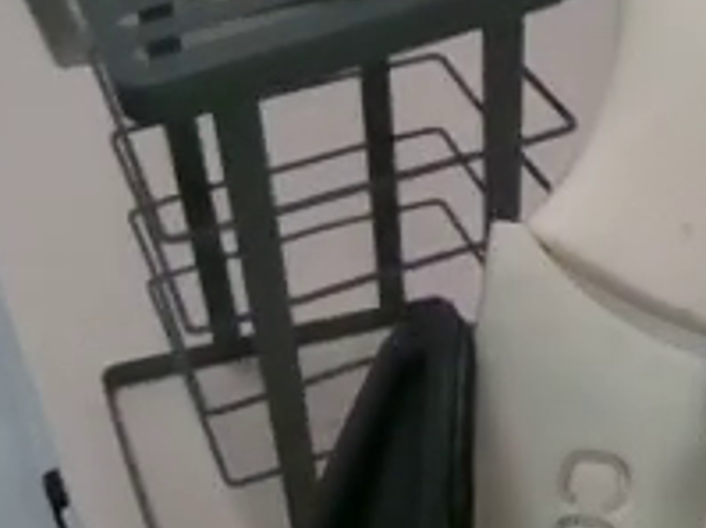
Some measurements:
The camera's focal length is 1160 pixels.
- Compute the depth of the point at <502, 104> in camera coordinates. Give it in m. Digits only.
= 0.323
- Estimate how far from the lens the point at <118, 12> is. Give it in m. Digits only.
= 0.289
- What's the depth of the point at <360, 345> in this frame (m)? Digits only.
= 0.463
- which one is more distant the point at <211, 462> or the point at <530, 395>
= point at <211, 462>
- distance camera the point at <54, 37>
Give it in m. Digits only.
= 0.641
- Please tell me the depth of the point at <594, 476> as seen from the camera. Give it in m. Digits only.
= 0.110
